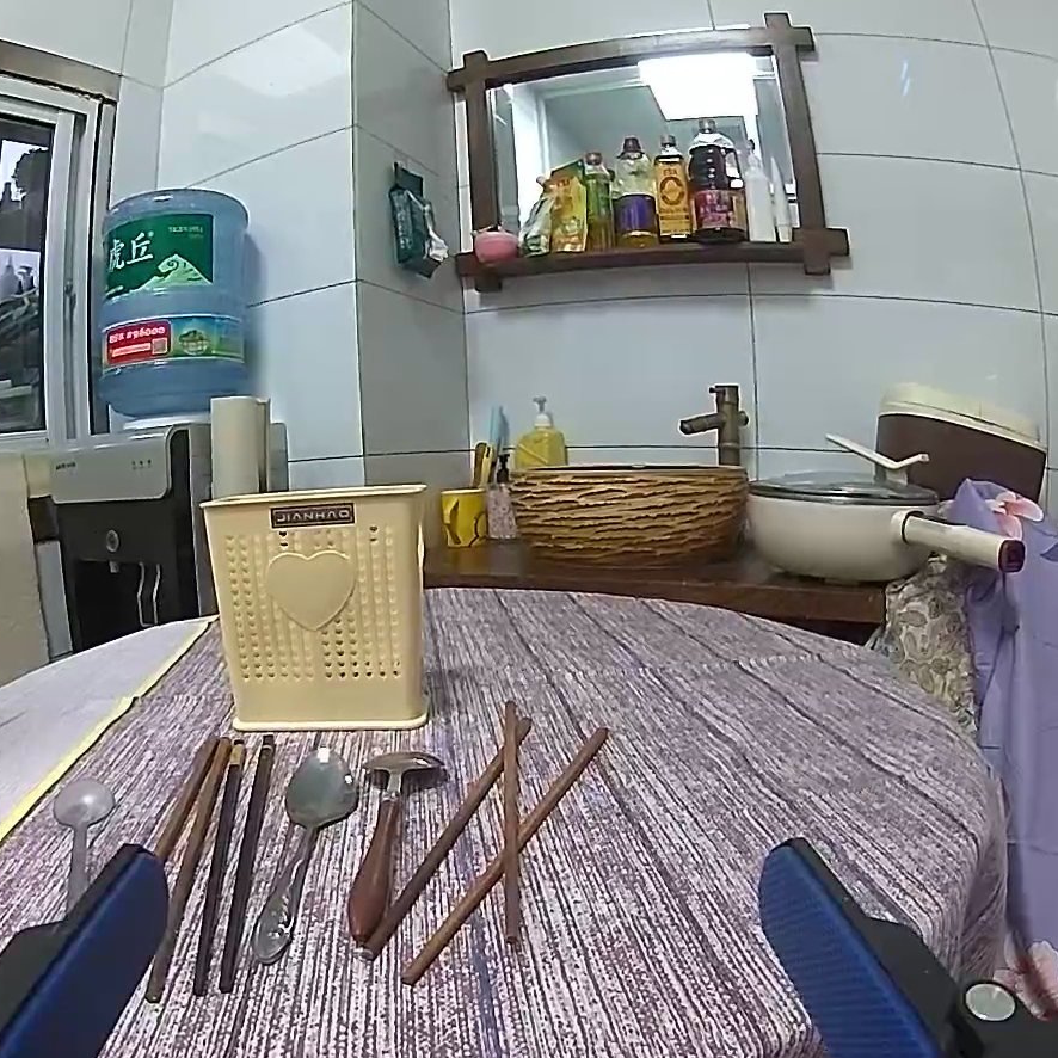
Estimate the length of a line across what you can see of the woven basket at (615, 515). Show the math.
Physical span ≈ 13.4 cm
Edge pixels: (629, 467), (629, 563)
Apparent span = 563 - 467 = 96 px
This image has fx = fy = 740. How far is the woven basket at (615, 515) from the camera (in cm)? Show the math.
Distance from the camera = focal length · physical span / apparent span = 740 · 13.4 / 96 = 103.3 cm
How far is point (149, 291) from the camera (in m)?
0.983
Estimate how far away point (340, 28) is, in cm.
96.8
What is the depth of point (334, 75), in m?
1.000
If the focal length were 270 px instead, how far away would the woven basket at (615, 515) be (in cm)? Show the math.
Distance from the camera = focal length · physical span / apparent span = 270 · 13.4 / 96 = 37.7 cm
